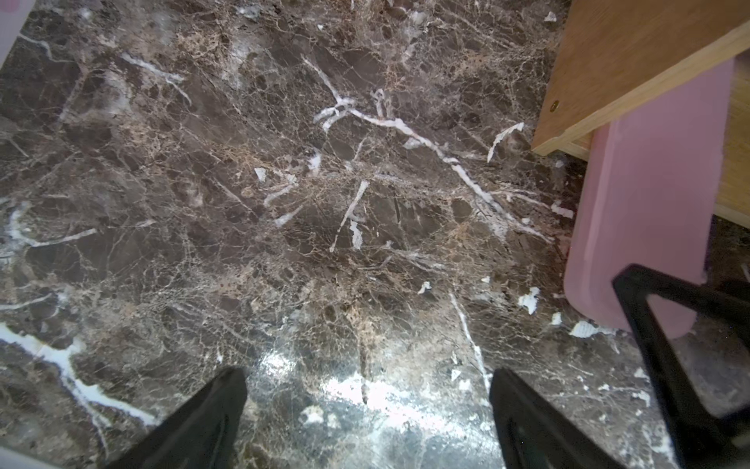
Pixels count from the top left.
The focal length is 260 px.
Determine, in the wrist camera frame, whether the TCP must shift up or down to point straight at the pink case @ (x=654, y=160). Format: JSON
Answer: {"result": "up"}
The pink case @ (x=654, y=160) right of the gripper? Format: JSON
Answer: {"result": true}
Distance from the jaw tips to the pink case @ (x=654, y=160) along the approach axis in mm? Format: JSON
Answer: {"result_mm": 131}
